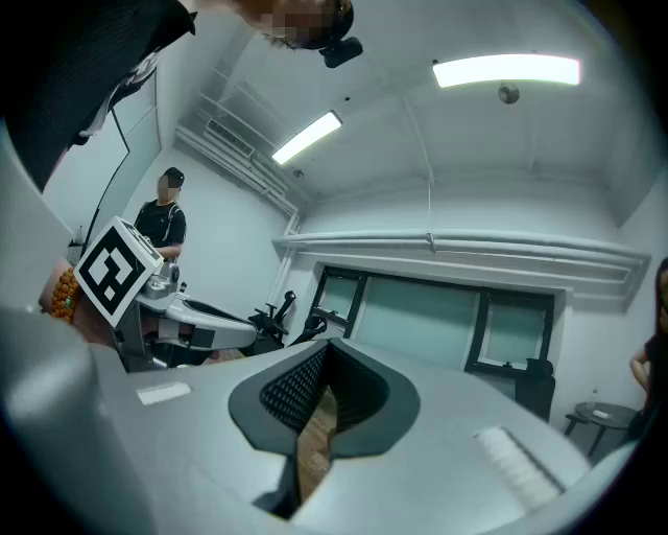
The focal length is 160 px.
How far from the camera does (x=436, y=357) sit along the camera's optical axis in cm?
148.6

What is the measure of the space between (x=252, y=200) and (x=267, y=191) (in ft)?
1.167

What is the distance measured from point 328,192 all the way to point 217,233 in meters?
2.212

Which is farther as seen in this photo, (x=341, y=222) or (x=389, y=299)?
(x=341, y=222)

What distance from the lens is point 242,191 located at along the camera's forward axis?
2.605 metres

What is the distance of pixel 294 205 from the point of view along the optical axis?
3308mm

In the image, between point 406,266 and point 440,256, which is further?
point 406,266

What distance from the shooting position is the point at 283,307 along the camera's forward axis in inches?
104.38

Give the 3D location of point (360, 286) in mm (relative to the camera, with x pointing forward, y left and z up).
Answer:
(2439, -439, -355)

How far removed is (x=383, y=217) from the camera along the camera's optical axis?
2.207 metres

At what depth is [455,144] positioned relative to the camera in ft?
4.323

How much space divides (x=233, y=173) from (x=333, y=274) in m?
2.657

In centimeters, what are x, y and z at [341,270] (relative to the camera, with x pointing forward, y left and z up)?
(280.3, -16.4, -10.5)

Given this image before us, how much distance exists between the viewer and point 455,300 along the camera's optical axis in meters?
1.597

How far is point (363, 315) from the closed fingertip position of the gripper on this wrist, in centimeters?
235.8

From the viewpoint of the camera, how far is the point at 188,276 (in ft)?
6.714

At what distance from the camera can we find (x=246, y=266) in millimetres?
2783

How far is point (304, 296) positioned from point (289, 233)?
1.368 metres

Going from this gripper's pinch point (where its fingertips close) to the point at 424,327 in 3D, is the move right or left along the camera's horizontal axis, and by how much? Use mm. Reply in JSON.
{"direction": "right", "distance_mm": 1139}

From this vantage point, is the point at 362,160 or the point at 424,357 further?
the point at 362,160

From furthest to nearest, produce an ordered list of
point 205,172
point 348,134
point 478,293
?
point 205,172 → point 348,134 → point 478,293

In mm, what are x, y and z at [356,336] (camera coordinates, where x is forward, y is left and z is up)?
(2231, -357, -1091)

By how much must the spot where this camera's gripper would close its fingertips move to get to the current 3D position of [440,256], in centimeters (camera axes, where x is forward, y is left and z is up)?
(143.2, -119.8, 13.7)

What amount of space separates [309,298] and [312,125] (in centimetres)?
261.9

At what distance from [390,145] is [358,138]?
1.453ft

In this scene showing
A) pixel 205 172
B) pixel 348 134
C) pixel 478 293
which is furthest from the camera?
pixel 205 172

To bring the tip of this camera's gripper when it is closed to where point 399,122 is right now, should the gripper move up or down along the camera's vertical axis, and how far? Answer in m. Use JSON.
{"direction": "up", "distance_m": 1.708}
